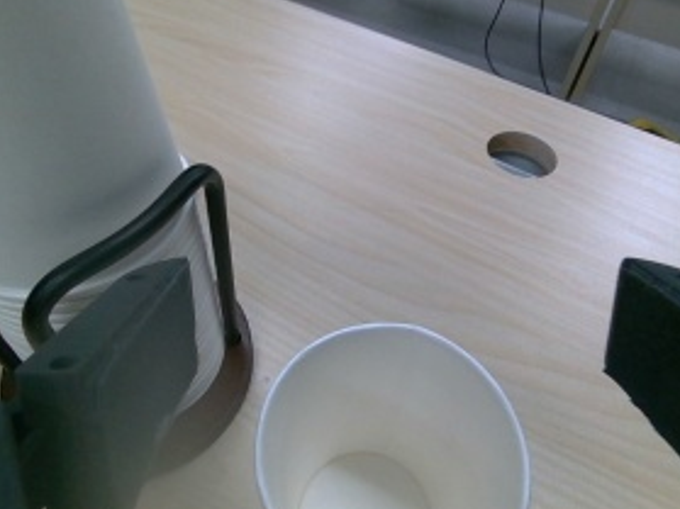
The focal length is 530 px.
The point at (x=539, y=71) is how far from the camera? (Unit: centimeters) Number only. 157.1
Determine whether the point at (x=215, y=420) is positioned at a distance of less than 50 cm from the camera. Yes.
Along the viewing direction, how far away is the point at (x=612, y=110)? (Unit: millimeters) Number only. 1577
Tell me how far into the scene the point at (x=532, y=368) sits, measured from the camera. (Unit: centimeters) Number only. 26.0
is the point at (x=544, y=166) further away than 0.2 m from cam Yes.
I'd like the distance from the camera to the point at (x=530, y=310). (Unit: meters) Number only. 0.282
